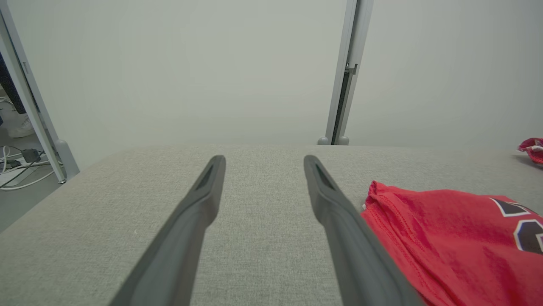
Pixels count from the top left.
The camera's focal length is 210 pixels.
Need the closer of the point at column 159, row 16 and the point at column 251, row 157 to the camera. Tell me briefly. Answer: the point at column 251, row 157
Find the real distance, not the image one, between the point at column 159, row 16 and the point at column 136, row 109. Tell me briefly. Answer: Estimated: 330 millimeters.
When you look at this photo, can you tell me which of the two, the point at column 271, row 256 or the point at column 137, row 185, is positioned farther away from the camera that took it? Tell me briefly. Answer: The point at column 137, row 185, by depth.
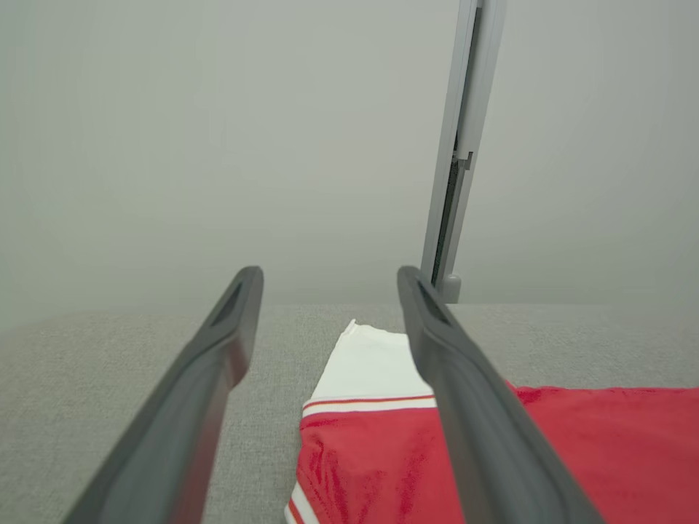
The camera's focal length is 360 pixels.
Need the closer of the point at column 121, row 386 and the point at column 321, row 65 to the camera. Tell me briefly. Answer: the point at column 121, row 386
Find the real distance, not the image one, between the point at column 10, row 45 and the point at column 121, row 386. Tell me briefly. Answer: Estimated: 641 millimeters.
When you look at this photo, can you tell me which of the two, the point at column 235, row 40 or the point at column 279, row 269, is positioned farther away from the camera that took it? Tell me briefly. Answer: The point at column 279, row 269, by depth.
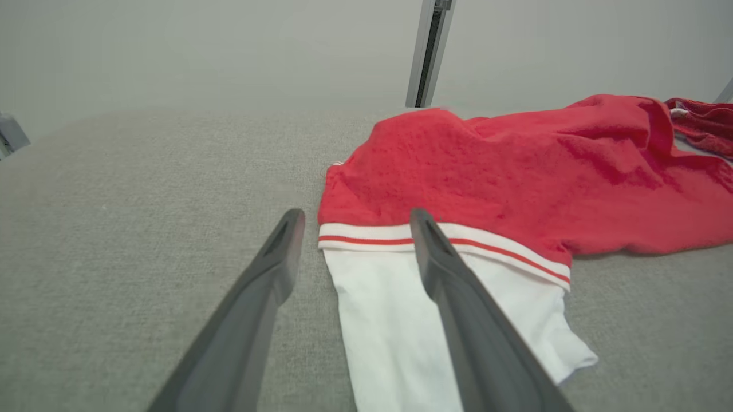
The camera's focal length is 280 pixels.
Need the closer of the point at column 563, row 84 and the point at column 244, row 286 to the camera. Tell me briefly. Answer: the point at column 244, row 286
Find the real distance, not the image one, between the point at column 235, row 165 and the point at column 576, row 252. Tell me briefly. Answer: Estimated: 288 millimeters.
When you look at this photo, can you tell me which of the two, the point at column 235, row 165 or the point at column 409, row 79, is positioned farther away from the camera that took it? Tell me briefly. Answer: The point at column 409, row 79, by depth.
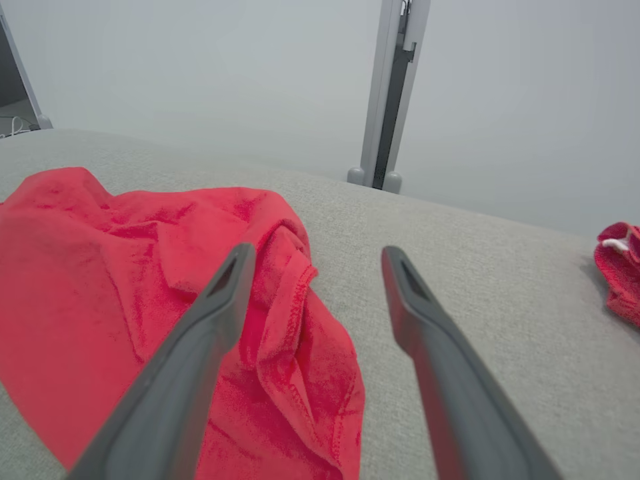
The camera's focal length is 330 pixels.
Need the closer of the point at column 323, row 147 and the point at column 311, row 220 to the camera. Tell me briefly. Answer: the point at column 311, row 220
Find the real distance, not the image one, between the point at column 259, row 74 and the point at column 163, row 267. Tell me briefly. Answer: Estimated: 631 millimeters.
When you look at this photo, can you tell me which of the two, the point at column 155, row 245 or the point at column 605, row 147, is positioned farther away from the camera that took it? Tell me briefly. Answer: The point at column 605, row 147, by depth.
